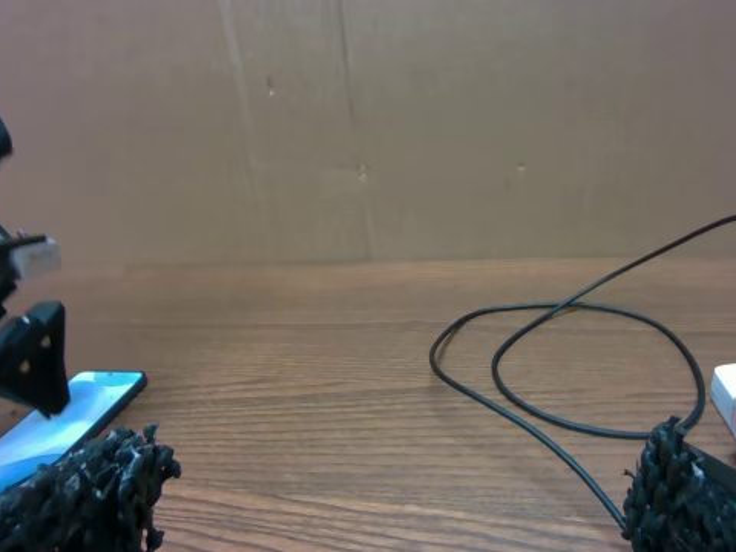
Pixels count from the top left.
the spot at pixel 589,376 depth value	38.6 centimeters
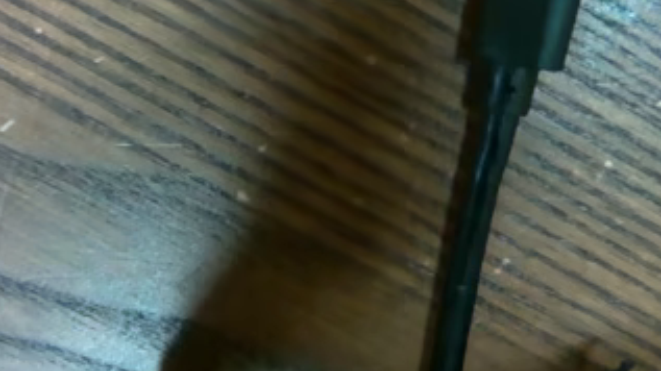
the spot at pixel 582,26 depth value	8.3 centimeters
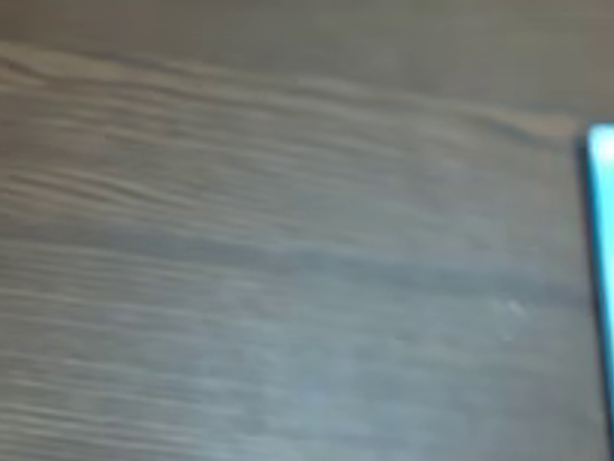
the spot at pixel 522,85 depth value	41.1 centimeters
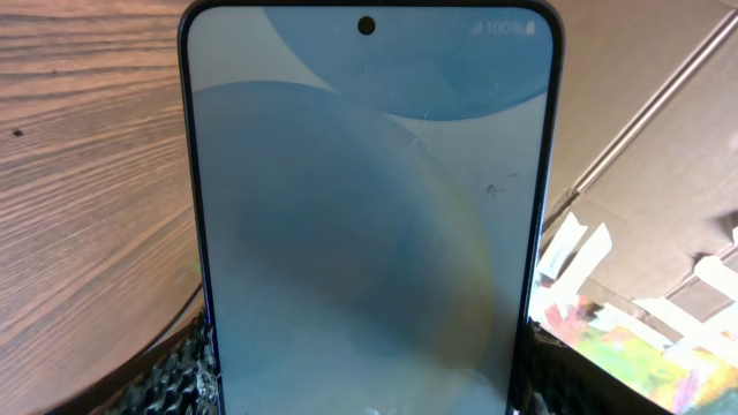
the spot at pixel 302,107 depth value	7.7 centimeters
